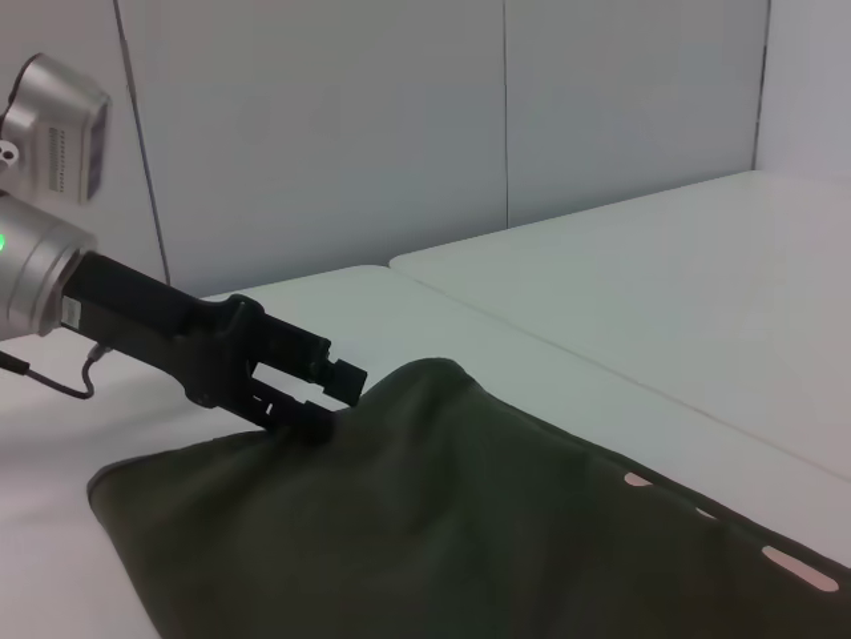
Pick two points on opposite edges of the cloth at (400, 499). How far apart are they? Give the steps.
True size: about 32.6 cm
Edge pixels: (91, 499), (708, 499)
Size in the image = 708 - 91 = 617 px
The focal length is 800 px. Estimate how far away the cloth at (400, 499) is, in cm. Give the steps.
Depth = focal length * true size / size in the image = 800 * 32.6 / 617 = 42.3 cm
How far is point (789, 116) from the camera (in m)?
1.064
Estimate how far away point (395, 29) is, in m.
0.796
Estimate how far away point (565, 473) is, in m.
0.435
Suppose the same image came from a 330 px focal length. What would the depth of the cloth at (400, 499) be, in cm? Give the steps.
Depth = focal length * true size / size in the image = 330 * 32.6 / 617 = 17.4 cm
